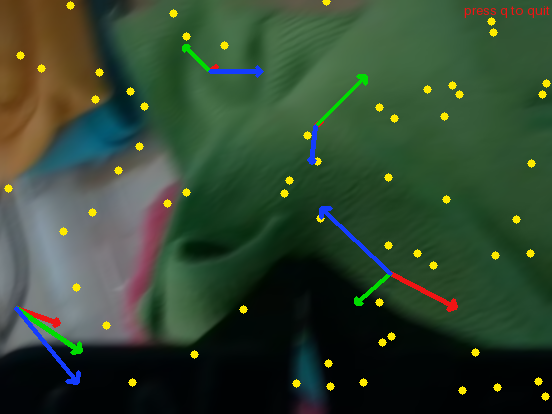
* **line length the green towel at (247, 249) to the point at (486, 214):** 60mm.
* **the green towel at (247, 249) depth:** 94mm.
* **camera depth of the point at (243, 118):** 98mm.
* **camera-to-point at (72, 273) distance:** 243mm.
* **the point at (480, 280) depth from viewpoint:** 93mm.
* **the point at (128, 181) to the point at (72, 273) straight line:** 88mm.
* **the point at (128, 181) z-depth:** 203mm.
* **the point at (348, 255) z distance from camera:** 102mm.
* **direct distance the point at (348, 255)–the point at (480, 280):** 33mm.
